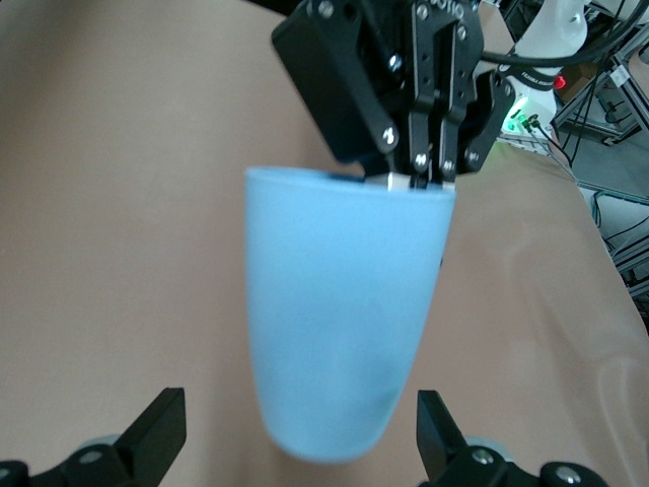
Input: Tell me the distance between the camera and the spot at (245, 141).
A. 25.6 inches
B. 36.7 inches
C. 12.4 inches
D. 17.9 inches
Output: A
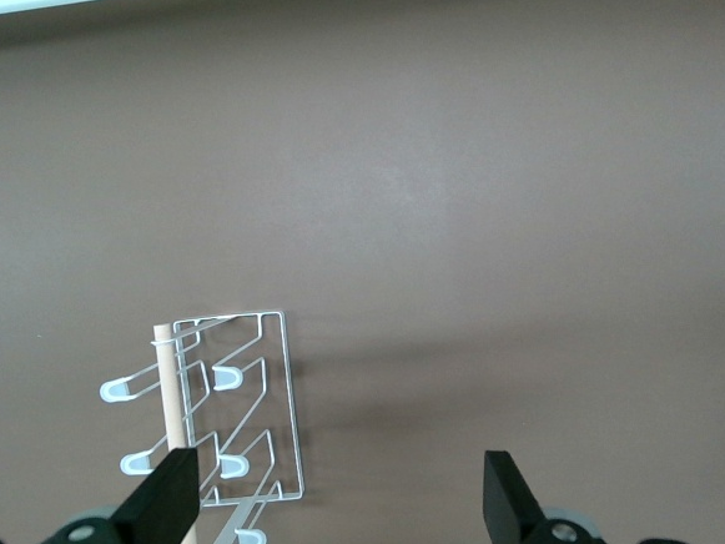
Input: Tell me the distance between the camera and the spot at (664, 261).
A. 4.9 inches
B. 21.0 inches
C. 10.2 inches
Output: B
